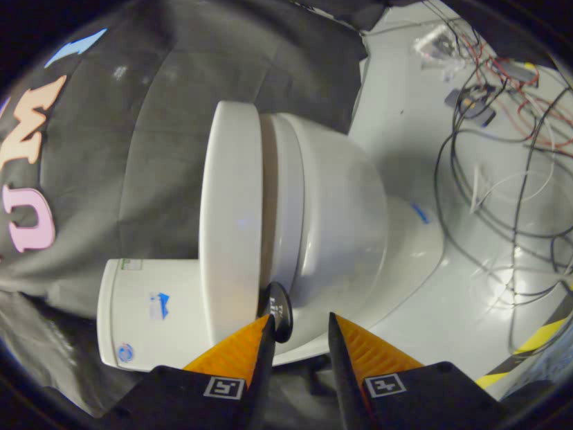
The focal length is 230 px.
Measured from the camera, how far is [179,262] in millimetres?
553

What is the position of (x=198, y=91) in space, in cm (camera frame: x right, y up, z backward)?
(-28.1, 44.8, -57.5)

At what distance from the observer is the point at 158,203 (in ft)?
2.15

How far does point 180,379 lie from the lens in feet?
0.19

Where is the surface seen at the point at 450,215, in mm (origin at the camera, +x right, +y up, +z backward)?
(320, 8, -362)

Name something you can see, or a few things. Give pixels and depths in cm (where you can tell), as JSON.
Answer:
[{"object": "small black knob", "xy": [279, 311]}, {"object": "toilet lid", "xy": [230, 211], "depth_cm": 12.6}, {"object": "toilet bowl", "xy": [340, 205]}]

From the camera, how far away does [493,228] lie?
0.27 meters

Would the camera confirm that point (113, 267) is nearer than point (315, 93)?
Yes

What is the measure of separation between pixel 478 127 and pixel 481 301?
396 mm

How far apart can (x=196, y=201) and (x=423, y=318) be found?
0.72m

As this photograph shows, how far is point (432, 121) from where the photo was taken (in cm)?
42.7

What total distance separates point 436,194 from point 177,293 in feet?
2.11

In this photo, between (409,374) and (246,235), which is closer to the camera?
(409,374)

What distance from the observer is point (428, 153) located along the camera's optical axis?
0.43 meters

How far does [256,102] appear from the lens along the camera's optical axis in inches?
25.24

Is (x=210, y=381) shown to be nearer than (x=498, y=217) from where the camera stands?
Yes

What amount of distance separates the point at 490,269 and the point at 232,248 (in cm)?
40.5

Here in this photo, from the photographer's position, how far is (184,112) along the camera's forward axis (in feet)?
1.93
